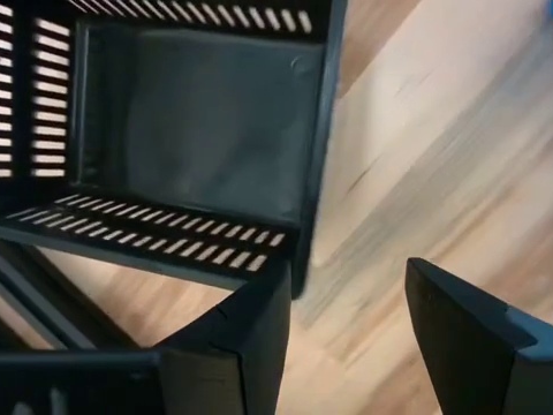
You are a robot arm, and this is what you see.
(1) the surface at x=263, y=345 further than 3 centimetres from cam
Yes or no?
Solution: Yes.
(2) Looking at this photo, what's the depth of the black basket at x=149, y=127?
Solution: 19.6 centimetres.
(3) How far is the counter at x=494, y=183 from where the picture was taken?
Solution: 15.2 centimetres.
(4) Tell me the distance from the viewpoint to the surface at x=96, y=225.
Solution: 16.9 centimetres.
(5) Estimate the depth separation of the surface at x=120, y=72 relative to the surface at x=446, y=174.
Solution: 4.0 centimetres.
(6) Between the surface at x=474, y=97 and the surface at x=330, y=259, what's closest to the camera?
Solution: The surface at x=474, y=97.
(7) What's the straight distance from the black basket at x=149, y=127 over to the counter at x=494, y=183?
Solution: 16.7 centimetres.
